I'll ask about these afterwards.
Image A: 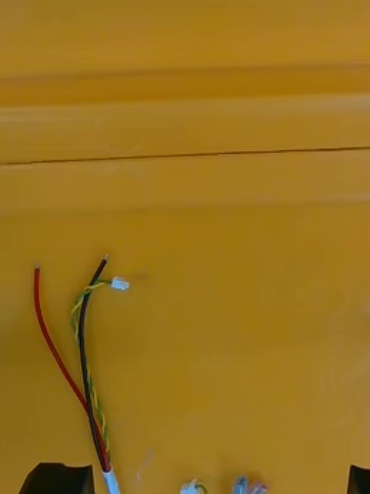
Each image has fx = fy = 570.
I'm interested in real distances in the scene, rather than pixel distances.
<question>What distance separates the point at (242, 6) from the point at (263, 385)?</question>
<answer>about 6.2 inches</answer>
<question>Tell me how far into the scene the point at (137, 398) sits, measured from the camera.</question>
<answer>about 10.0 inches</answer>
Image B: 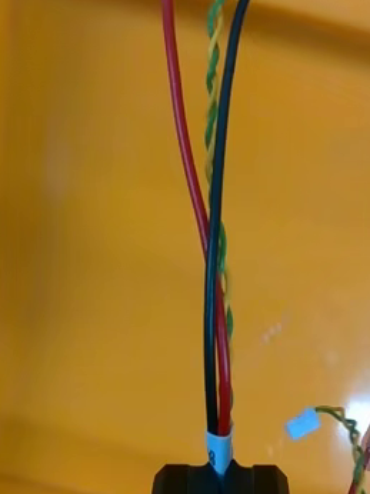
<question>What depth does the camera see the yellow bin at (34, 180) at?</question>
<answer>about 9.9 inches</answer>
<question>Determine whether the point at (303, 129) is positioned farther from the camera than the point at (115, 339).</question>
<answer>no</answer>
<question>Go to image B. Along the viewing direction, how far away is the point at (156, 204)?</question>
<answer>about 9.8 inches</answer>
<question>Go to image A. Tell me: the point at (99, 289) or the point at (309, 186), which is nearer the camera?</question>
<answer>the point at (309, 186)</answer>
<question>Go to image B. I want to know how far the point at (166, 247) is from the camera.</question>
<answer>about 10.2 inches</answer>
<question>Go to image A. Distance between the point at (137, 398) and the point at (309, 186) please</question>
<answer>about 5.6 inches</answer>
